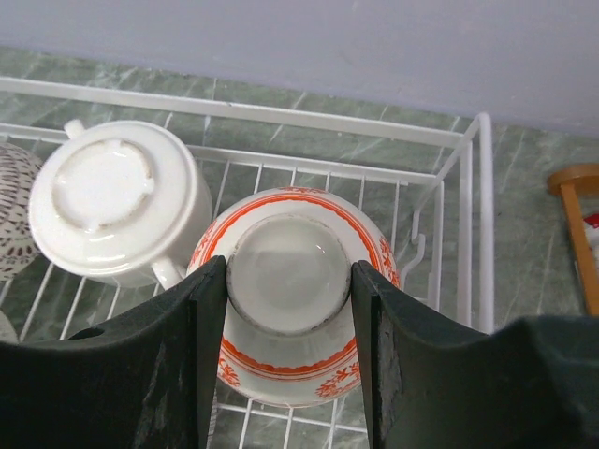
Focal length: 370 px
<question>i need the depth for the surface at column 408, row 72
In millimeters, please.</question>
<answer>324 millimeters</answer>
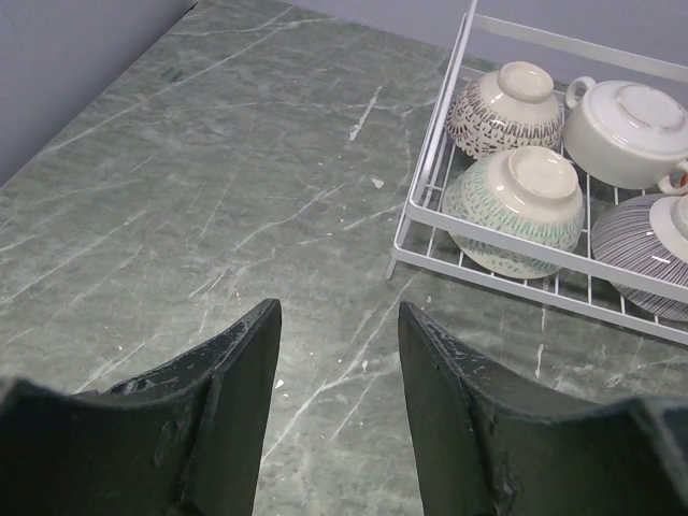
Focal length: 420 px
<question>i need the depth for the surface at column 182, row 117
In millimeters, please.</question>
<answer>456 millimeters</answer>
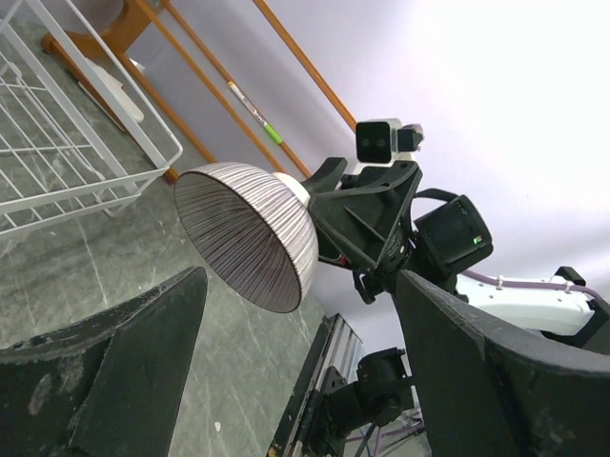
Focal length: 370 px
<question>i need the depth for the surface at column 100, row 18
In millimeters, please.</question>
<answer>643 millimeters</answer>
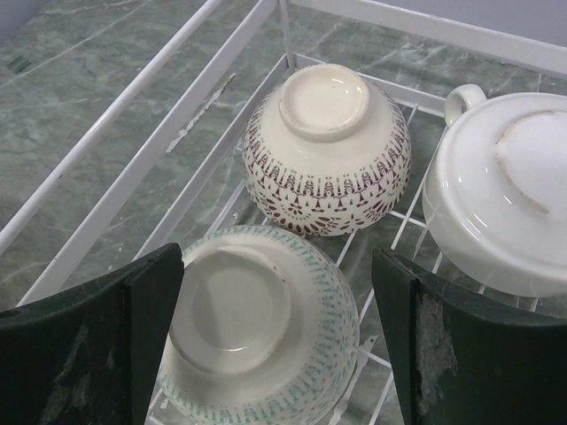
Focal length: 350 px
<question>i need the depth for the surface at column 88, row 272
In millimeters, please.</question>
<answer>272 millimeters</answer>
